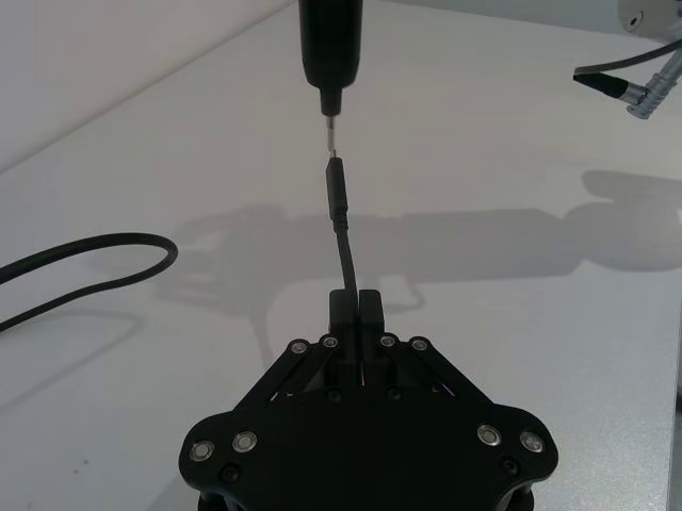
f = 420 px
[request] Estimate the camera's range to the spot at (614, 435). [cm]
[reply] Roughly 22.9 centimetres from the viewpoint.
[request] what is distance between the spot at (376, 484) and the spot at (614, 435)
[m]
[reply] My estimate is 0.197 metres.
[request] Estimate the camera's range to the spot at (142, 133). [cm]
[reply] About 45.0 centimetres.
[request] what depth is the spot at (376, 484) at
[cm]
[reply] It's about 10.0 centimetres away.
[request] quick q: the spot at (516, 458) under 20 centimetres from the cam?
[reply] Yes
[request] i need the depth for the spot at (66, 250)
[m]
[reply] 0.323 metres, roughly.
